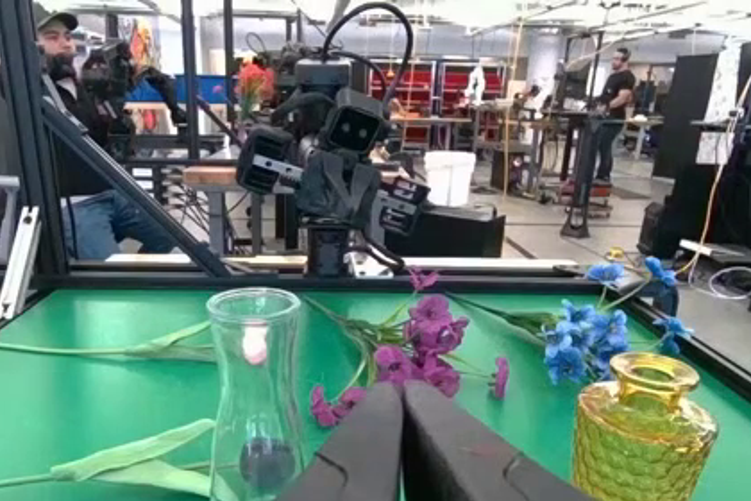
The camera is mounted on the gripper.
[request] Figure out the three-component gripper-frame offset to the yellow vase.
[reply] Right 15.6 centimeters, then down 10.9 centimeters, then forward 17.2 centimeters.
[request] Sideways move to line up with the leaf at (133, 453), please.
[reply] Left 12.9 centimeters.
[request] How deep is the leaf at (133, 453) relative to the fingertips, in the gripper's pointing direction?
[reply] Roughly 19.3 centimeters.
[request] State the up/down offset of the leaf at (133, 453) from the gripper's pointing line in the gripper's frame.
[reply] Down 13.8 centimeters.
